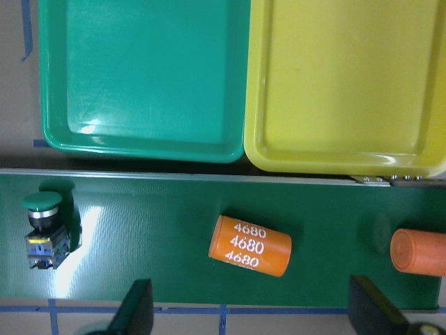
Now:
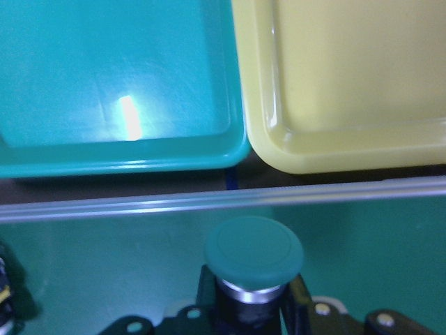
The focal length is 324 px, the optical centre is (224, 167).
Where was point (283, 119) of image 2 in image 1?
[262, 140]
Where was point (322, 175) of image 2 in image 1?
[281, 174]
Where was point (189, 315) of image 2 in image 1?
on the gripper
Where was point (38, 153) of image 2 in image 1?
[98, 139]
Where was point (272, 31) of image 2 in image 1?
[263, 90]
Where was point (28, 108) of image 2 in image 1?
[96, 109]
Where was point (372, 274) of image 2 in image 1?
[304, 227]
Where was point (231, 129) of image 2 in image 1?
[230, 142]
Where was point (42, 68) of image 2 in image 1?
[114, 85]
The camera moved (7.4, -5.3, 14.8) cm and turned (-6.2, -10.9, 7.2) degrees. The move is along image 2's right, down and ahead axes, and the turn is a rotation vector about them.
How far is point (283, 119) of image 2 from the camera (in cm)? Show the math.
Match in image 1: (262, 140)
Lens distortion: small
With the camera's turn undone = (262, 140) rotated by (6.2, 10.9, -7.2) degrees = (322, 93)
Shift in x = 322 - 283 = 39 px
Pixels from centre = 322 - 224 = 98 px
Depth = (focal length * move right - pixels from centre * move ahead) / shift = (324 * 7.4 - 98 * 14.8) / 39 = (2397.6 - 1450.4) / 39 = 947.2 / 39 = 24.3 cm
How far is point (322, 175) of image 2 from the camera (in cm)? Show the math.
Match in image 1: (281, 174)
Lens distortion: small
With the camera's turn undone = (281, 174) rotated by (6.2, 10.9, -7.2) degrees = (346, 127)
Shift in y = 127 - 175 = -48 px
Pixels from centre = 127 - 167 = -40 px
Depth = (focal length * move down - pixels from centre * move ahead) / shift = (324 * (-5.3) - (-40) * 14.8) / (-48) = (-1717.2 - (-592)) / (-48) = -1125.2 / (-48) = 23.4 cm
